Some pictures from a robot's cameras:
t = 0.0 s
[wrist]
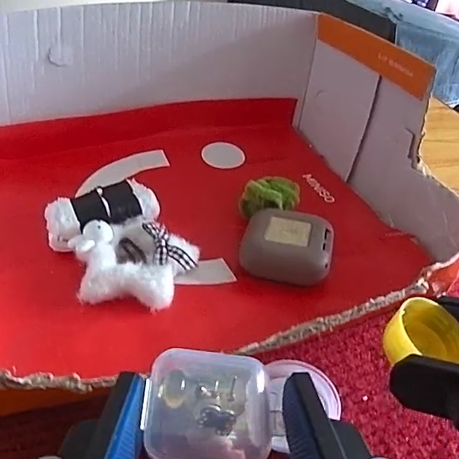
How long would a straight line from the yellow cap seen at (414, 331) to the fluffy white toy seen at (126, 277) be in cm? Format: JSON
{"result_cm": 13.1}
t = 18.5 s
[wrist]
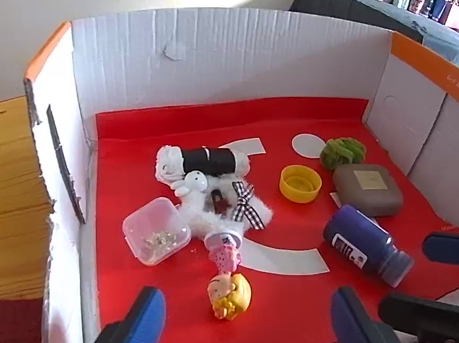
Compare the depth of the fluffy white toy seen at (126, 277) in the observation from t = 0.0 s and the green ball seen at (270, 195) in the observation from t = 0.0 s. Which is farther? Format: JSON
{"result": "green ball"}
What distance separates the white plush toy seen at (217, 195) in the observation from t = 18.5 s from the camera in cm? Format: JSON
{"result_cm": 21.1}
